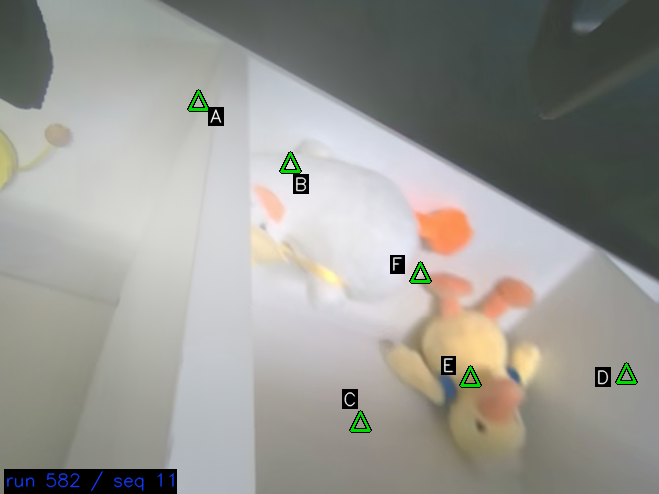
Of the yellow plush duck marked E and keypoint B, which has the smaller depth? Keypoint B.
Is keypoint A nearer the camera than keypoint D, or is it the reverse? Keypoint A.
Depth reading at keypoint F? 34.4 cm.
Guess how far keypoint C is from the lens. 31.1 cm.
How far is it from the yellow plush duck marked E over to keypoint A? 26.1 cm.
